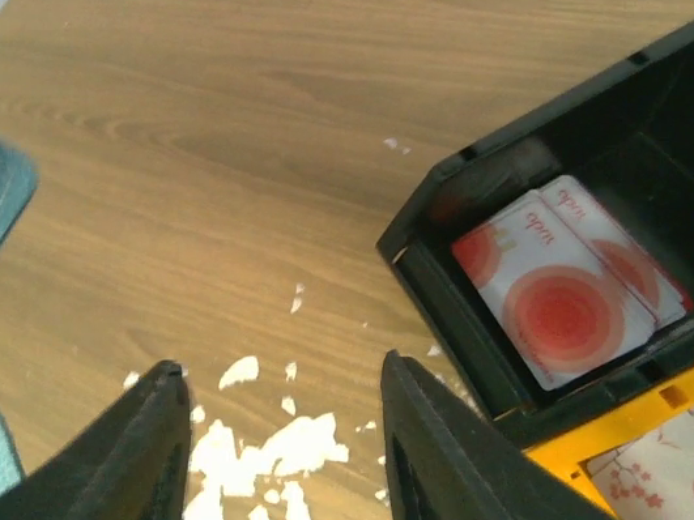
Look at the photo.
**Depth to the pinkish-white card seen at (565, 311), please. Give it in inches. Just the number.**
10.0

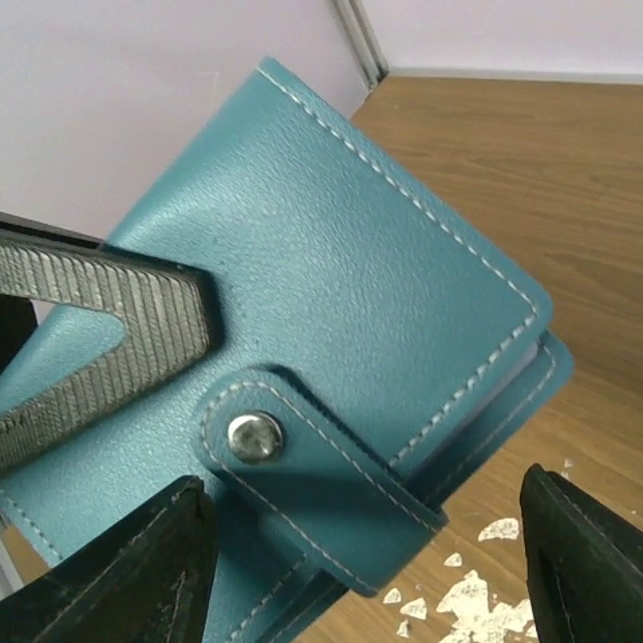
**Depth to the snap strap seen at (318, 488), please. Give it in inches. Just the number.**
3.8

